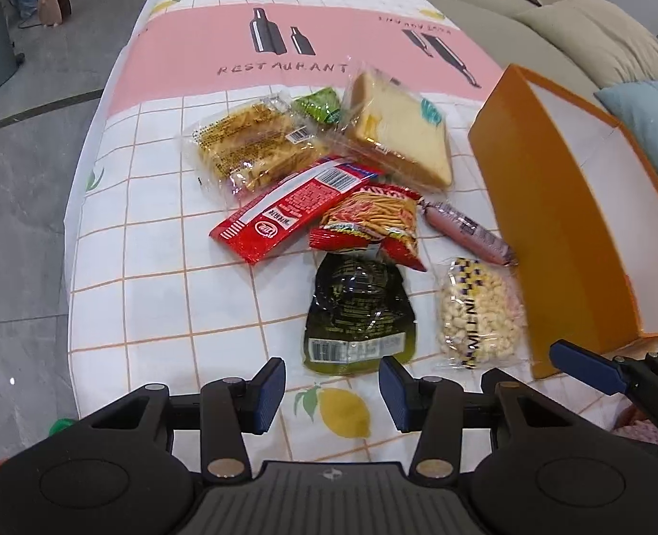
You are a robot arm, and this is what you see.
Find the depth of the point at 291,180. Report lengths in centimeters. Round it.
About 28 cm from the camera.

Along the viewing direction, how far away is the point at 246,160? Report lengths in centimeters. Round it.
Close to 27 cm.

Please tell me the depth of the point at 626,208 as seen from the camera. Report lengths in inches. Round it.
That's 13 in.

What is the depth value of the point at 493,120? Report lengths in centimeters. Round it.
I'd estimate 34 cm.

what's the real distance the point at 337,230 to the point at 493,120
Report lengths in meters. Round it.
The distance is about 0.24 m.

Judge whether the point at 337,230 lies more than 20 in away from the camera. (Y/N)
N.

